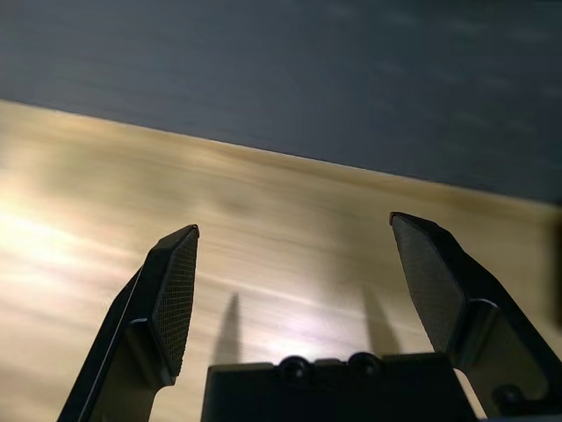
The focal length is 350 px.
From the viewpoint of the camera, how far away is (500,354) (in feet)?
0.246

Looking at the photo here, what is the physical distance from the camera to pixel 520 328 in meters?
0.071

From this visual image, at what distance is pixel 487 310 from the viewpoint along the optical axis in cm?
7.8

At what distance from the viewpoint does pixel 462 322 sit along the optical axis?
8.2 cm

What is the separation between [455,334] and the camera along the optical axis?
0.084m

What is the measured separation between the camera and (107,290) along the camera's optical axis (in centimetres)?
22.8

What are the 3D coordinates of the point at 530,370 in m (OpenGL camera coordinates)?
(0.049, -0.031, -0.066)

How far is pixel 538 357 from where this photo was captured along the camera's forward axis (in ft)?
0.214

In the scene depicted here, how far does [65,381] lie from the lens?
8.04 inches

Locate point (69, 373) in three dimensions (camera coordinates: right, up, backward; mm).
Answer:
(-124, -97, -206)

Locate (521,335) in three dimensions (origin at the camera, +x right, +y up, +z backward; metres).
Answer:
(0.050, -0.025, -0.070)

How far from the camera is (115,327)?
0.254 ft
